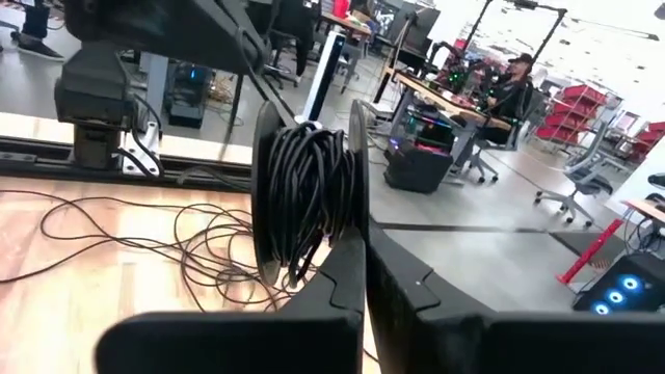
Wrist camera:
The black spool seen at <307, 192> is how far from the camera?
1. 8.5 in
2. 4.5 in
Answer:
2. 4.5 in
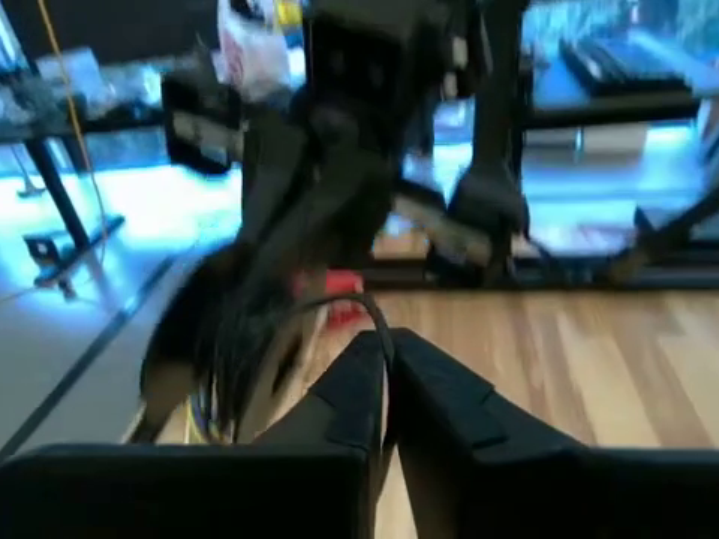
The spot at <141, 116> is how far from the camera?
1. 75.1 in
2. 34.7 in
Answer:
1. 75.1 in
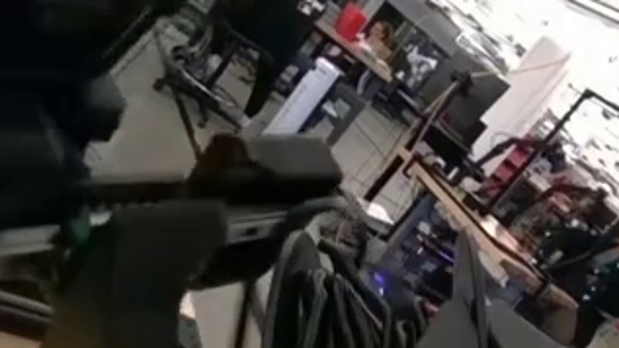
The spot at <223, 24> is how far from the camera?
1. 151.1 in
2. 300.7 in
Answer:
1. 151.1 in
